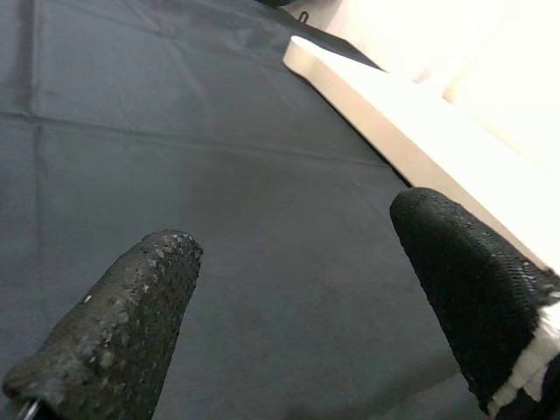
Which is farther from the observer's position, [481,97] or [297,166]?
[481,97]

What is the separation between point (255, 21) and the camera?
0.61m

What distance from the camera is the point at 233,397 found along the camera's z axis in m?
0.15

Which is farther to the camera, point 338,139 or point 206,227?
point 338,139

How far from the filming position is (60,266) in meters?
0.16

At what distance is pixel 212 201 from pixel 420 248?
0.575ft

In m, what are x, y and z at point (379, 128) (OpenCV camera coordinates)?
(0.118, -0.100, 0.433)

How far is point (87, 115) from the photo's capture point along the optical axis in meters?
0.25

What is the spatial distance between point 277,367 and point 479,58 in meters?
0.77

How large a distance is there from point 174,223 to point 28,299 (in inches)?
3.26

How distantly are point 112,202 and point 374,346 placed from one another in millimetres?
176

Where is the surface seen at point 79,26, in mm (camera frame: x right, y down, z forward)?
(-197, -177, 338)

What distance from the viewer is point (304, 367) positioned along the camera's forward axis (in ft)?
0.59

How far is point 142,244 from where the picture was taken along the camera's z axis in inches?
3.25

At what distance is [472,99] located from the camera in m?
0.73

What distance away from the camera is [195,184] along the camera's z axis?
247 mm

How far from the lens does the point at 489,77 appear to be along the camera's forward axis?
706mm

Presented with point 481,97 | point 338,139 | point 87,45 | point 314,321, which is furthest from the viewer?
point 481,97

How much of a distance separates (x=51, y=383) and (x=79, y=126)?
230 mm

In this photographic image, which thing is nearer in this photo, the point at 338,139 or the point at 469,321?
the point at 469,321

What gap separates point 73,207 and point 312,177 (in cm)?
19.7

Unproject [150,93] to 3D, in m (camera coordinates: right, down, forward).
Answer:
(-0.116, -0.102, 0.307)

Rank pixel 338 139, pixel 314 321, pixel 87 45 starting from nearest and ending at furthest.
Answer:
pixel 314 321 < pixel 87 45 < pixel 338 139
